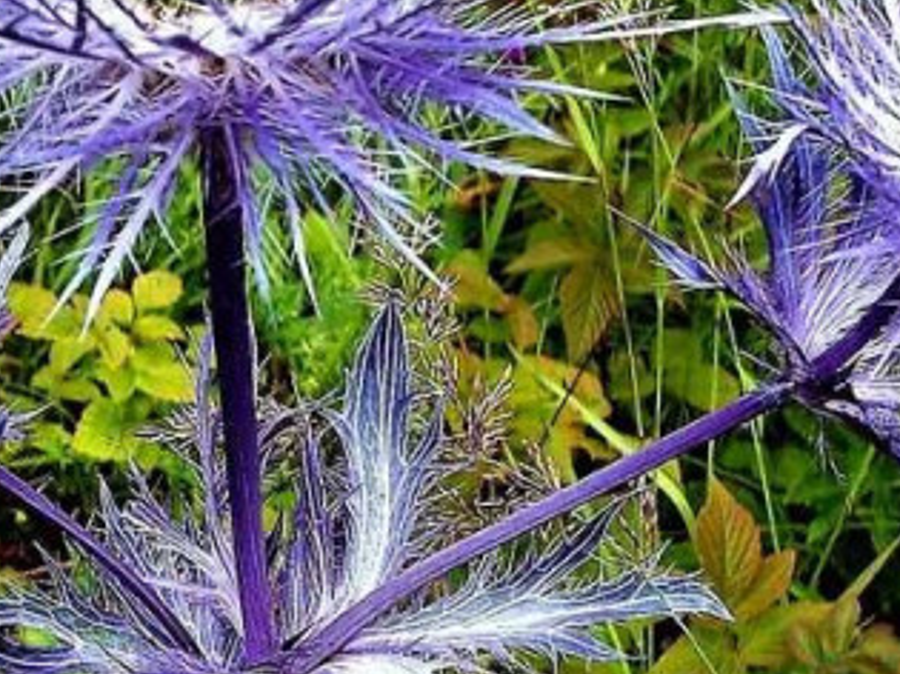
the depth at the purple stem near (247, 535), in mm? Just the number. 369
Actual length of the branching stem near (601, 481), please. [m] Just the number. 0.082
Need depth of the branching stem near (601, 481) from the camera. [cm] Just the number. 36.4
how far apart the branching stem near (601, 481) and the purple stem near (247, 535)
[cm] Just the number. 4.3
